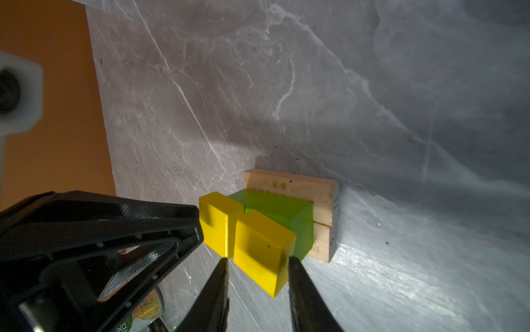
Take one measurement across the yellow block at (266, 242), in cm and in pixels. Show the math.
Actual span ~ 3.3 cm
Edge pixels: (248, 275), (278, 223)
Span in pixels = sqrt((278 - 248)**2 + (275 - 223)**2) = 60 px
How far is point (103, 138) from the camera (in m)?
0.514
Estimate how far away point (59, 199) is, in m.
0.104
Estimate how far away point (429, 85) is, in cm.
8.8
